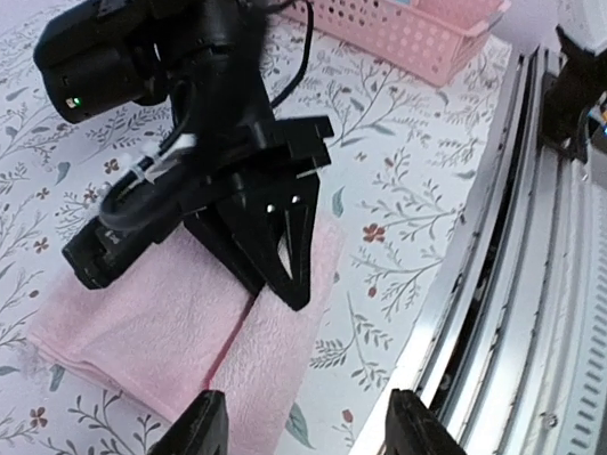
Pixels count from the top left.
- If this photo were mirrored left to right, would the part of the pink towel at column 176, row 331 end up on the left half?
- no
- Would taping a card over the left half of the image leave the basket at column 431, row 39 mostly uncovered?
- yes
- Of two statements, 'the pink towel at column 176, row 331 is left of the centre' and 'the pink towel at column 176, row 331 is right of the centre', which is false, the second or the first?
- the second
